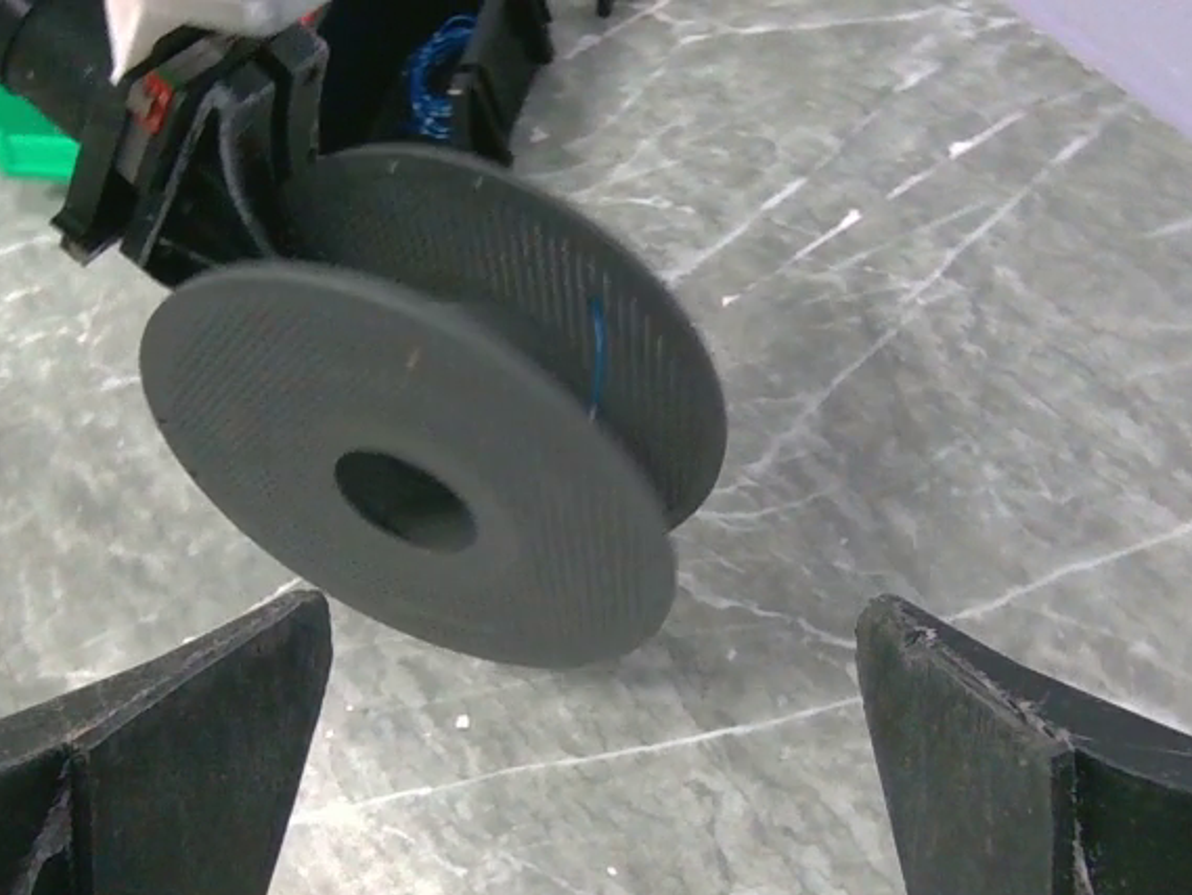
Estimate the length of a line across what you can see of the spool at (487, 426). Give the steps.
True size ~ 14.8 cm
Edges: (244, 264), (672, 549)
Size in pixels = sqrt((672 - 244)**2 + (549 - 264)**2) = 514 px
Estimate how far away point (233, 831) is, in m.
0.11
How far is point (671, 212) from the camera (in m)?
0.53
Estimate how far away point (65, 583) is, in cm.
50.9
